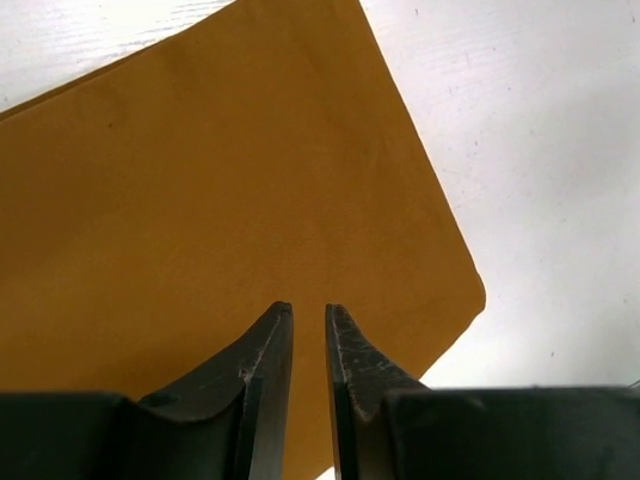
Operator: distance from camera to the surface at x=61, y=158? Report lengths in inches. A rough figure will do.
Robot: 9 inches
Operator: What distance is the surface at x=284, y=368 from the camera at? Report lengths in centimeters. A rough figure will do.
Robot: 13 centimeters
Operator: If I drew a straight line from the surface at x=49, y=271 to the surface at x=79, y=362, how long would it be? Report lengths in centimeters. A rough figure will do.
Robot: 5 centimeters
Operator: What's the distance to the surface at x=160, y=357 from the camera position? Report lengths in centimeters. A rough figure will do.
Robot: 25 centimeters
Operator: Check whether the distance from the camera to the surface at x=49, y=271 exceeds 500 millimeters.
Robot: no
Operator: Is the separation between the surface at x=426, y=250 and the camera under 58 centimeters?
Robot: yes
